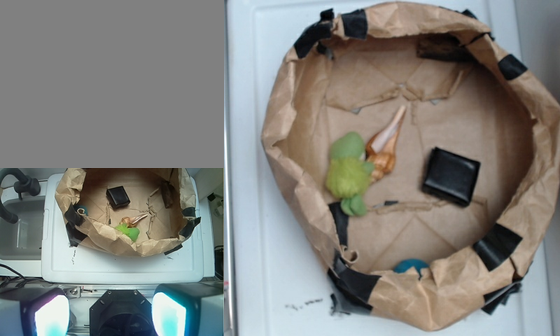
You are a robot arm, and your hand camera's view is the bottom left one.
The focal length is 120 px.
[INFO] larger camera distance the surface at (72, 224) or the surface at (159, 210): The surface at (159, 210).
[INFO] the surface at (177, 243) depth: 17.4 centimetres.
[INFO] lens-to-white board located at (115, 265) distance: 28.1 centimetres.
[INFO] direct distance the white board located at (115, 265)–the surface at (177, 243): 14.5 centimetres.
[INFO] the surface at (107, 260) depth: 28.2 centimetres.
